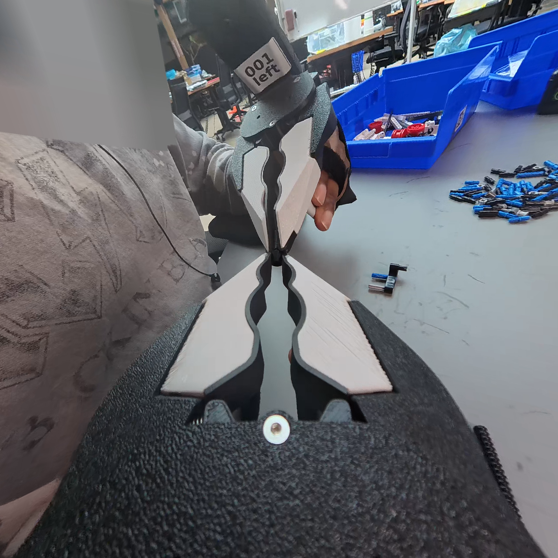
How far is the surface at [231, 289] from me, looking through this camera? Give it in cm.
10.2 cm

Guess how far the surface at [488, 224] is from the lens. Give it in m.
0.262 m

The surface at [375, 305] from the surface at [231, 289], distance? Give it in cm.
17.2 cm

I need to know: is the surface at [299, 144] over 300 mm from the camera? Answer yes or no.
No

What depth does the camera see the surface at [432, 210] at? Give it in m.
0.304 m

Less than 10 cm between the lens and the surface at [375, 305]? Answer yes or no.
No

